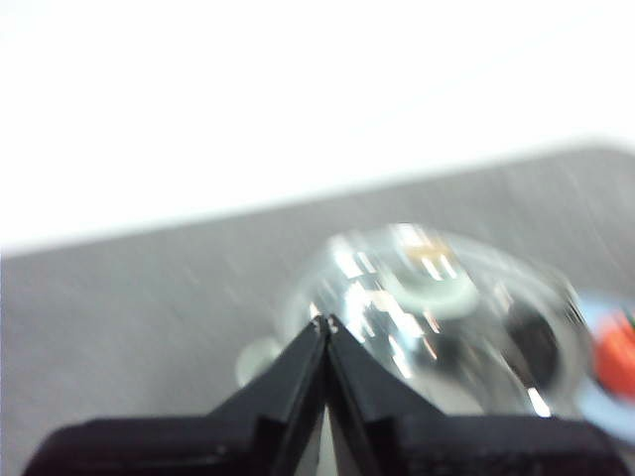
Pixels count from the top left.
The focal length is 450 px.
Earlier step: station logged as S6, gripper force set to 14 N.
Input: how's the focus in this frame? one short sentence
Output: The scene is badly out of focus, with the gripper tips looking sharper than the rest.
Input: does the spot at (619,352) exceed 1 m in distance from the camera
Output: No.
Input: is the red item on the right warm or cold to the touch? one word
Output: Unknown
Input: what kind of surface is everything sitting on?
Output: It's a plain dark grey surface, with a bright white area beyond it.
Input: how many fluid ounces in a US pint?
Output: There are 16 US fluid ounces in a US pint.
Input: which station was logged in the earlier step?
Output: Station S6
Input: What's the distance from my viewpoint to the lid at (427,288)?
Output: Roughly 0.327 m from the viewpoint.
